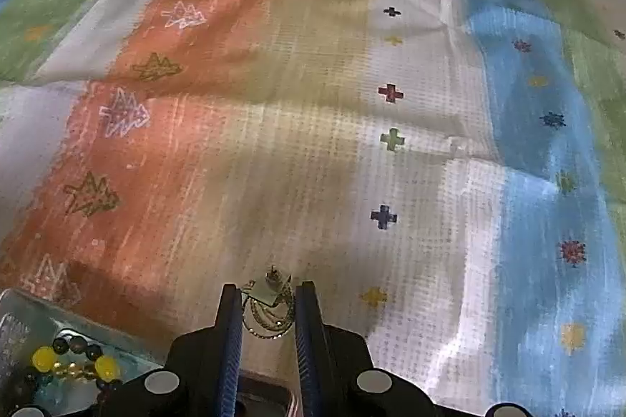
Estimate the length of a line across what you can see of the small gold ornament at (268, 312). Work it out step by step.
Physical size ≈ 3.9 cm
Opposite edges: (266, 271), (270, 339)
Apparent size = √((270 − 266)² + (339 − 271)²) = 68 px
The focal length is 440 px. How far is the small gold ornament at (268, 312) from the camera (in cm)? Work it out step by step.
Depth = focal length × physical size / apparent size = 440 × 3.9 / 68 = 25.2 cm
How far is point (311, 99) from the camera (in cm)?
31.3
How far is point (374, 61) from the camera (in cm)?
34.4
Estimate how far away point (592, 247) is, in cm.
25.4
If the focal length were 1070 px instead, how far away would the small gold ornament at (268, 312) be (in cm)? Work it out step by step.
Depth = focal length × physical size / apparent size = 1070 × 3.9 / 68 = 61.4 cm
